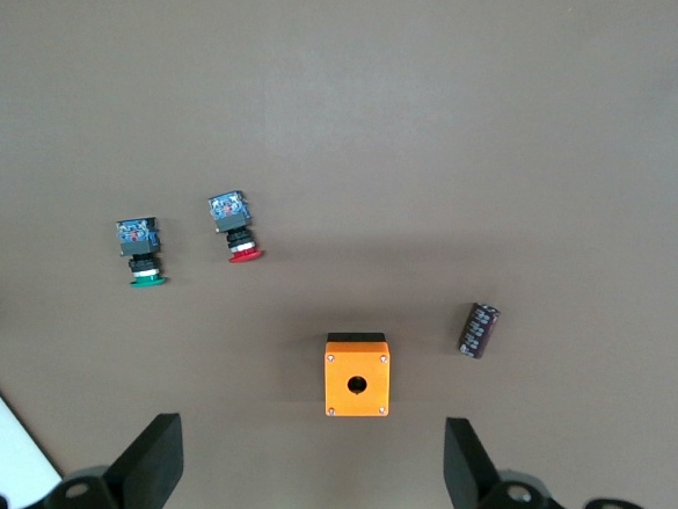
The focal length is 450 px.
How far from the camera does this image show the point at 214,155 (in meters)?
0.515

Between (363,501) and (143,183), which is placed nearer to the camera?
(143,183)

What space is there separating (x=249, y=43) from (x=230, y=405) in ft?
1.429

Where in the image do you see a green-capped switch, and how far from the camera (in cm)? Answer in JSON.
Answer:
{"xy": [143, 249], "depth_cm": 51.0}

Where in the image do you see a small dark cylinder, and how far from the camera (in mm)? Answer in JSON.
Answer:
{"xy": [480, 328], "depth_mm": 526}

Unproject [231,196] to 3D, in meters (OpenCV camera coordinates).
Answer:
(-0.119, -0.064, 0.500)

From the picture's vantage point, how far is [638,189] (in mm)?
514

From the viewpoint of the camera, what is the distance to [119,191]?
525 millimetres

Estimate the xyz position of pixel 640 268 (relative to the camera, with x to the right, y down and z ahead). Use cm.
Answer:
(36.5, 1.7, 53.2)

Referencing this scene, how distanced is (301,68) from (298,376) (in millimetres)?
366

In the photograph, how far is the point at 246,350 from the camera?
0.563 m

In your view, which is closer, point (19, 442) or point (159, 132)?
point (159, 132)

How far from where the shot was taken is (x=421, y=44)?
0.487m

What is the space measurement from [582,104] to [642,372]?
0.346 meters

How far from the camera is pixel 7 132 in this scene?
514 mm

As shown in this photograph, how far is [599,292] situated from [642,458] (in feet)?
0.816

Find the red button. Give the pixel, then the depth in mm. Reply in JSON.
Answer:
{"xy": [238, 228], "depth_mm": 509}

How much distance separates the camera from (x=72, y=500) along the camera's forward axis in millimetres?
102

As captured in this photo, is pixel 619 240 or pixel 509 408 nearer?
pixel 619 240

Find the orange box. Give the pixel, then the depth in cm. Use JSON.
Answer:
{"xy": [356, 378], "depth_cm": 52.2}

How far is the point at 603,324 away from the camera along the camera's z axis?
21.56 inches
